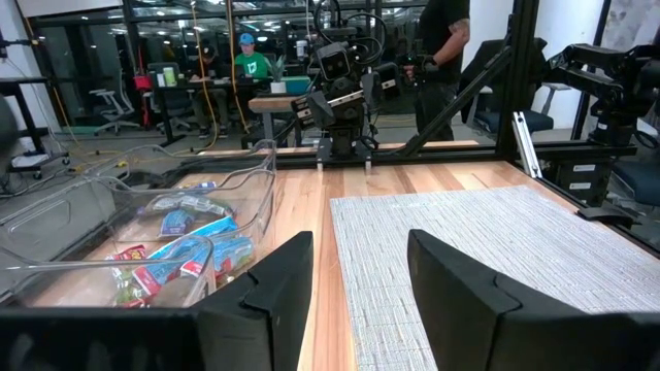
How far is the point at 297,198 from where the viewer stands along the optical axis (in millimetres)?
607

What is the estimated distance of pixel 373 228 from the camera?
19.54 inches

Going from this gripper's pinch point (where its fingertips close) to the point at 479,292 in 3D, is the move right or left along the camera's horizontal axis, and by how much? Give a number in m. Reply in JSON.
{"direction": "right", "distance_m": 0.019}

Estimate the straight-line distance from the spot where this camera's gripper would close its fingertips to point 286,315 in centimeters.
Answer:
4.5

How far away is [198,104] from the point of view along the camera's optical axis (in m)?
3.617

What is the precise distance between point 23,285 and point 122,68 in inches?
164.19

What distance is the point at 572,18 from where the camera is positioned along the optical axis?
2864 mm

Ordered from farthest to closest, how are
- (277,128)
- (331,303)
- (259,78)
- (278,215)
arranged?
1. (259,78)
2. (277,128)
3. (278,215)
4. (331,303)

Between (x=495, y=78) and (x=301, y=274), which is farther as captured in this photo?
(x=495, y=78)

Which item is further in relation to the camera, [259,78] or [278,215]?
[259,78]

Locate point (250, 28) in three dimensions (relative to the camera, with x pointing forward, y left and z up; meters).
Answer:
(3.375, 0.840, 1.631)

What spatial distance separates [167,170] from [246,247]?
1.401 ft

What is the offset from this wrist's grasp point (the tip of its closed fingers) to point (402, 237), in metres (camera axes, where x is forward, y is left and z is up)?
(0.358, -0.088, -0.049)

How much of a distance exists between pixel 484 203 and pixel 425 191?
0.102 m

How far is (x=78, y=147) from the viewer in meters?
3.559

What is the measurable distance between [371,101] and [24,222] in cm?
51.6

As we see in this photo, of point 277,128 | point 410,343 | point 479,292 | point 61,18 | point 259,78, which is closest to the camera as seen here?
point 479,292

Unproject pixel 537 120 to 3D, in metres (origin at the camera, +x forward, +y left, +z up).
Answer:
(2.517, -1.558, 0.522)

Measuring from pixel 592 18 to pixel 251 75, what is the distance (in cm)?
295.6

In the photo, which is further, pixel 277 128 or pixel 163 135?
pixel 163 135

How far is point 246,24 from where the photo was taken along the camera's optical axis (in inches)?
132.42

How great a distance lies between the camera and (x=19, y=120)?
310.6cm

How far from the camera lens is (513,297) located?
2.46 inches

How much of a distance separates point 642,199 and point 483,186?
1.377 meters

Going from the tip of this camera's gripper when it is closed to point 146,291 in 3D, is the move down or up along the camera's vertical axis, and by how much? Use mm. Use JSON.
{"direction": "down", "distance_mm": 91}

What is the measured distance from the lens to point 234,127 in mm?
3675

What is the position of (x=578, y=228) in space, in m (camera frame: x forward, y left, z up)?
(0.462, -0.343, -0.055)
